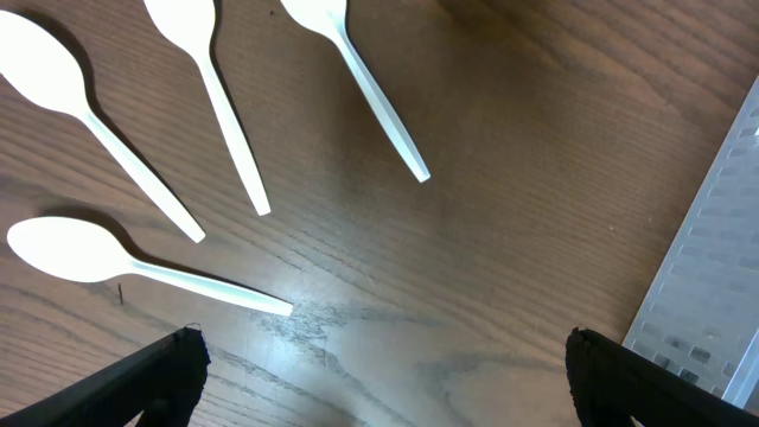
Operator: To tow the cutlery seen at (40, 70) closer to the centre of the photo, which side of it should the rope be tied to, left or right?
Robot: right
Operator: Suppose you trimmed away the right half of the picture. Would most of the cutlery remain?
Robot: yes
